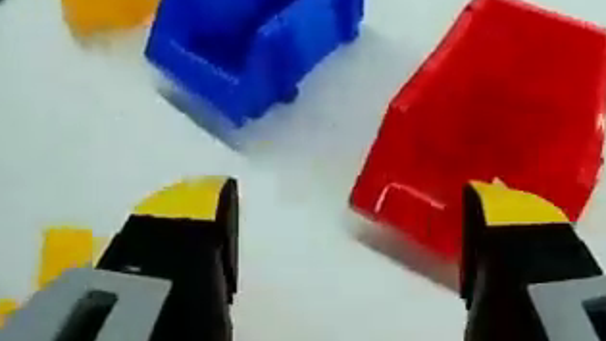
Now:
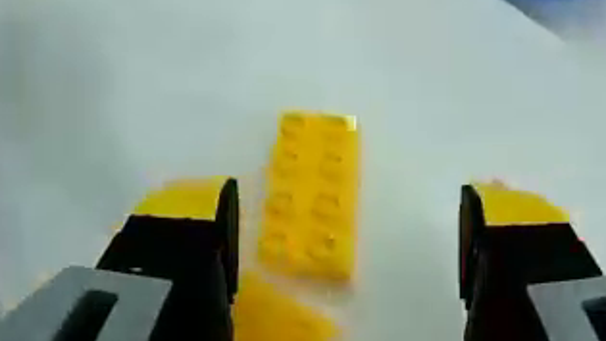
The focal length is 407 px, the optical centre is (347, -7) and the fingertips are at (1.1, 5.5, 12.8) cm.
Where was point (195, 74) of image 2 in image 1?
[2, 202]
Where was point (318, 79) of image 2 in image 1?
[72, 204]
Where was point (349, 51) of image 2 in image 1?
[91, 181]
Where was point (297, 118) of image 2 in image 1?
[57, 231]
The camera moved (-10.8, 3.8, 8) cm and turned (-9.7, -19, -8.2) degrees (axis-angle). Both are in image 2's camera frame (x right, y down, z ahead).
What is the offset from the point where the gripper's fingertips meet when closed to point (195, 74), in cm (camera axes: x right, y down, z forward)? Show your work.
In image 1: (2, 202)
Lens distortion: too large to triangulate
Depth: about 20.0 cm
Right of the camera: about -8.0 cm
Down from the camera: about 4.2 cm
Offset = (right, down, depth) - fingertips = (-8.0, 4.2, 20.0) - (1.1, 5.5, 12.8) = (-9.1, -1.3, 7.2) cm
Would closing now pinch that exact spot? no
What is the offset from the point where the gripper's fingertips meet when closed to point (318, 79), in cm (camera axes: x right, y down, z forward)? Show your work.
In image 1: (72, 204)
Lens distortion: too large to triangulate
Depth: about 19.3 cm
Right of the camera = (x - centre x) * depth / focal length = (318 - 347) * 19.3 / 407 = -1.4 cm
Down from the camera = (y - centre y) * depth / focal length = (79 - (-7)) * 19.3 / 407 = 4.1 cm
Offset = (right, down, depth) - fingertips = (-1.4, 4.1, 19.3) - (1.1, 5.5, 12.8) = (-2.5, -1.4, 6.5) cm
Would closing now pinch that exact spot? no
